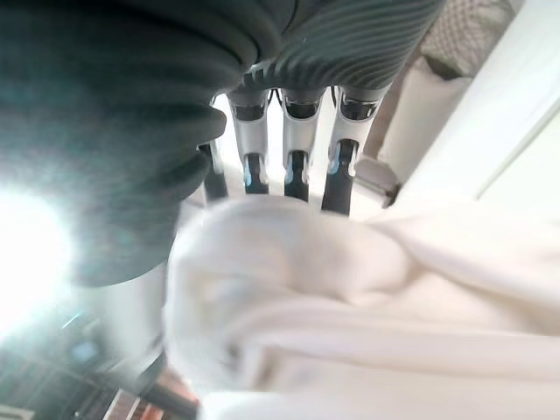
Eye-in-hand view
point <496, 373> depth beyond point <25, 175>:
2.3 cm
point <199, 172> camera range:
6.3 cm
spatial distance point <105, 238> to point <25, 175>:
2.0 cm
point <196, 255> ↔ point <199, 172> distance:
3.3 cm
Euclidean distance point <84, 251> to point <227, 339>:
4.2 cm
